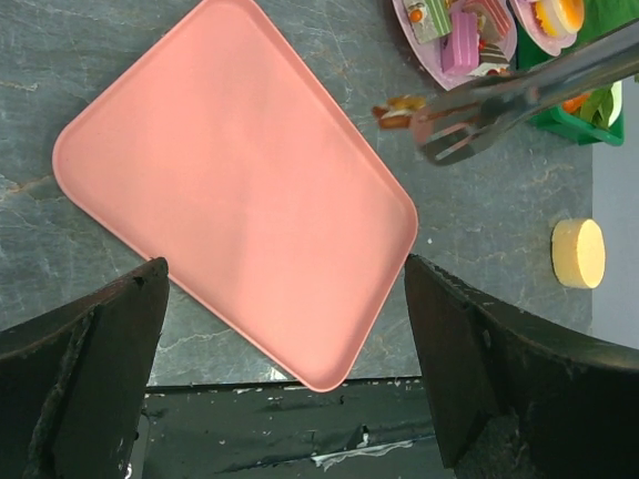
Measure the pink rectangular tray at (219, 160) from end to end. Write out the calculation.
Actual span ≈ 30.8 cm
Endpoints: (131, 66), (372, 324)
Span in pixels = √((372 - 131)² + (324 - 66)²) = 353 px
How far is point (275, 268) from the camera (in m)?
0.372
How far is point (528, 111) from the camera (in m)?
0.241
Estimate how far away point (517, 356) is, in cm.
7.4
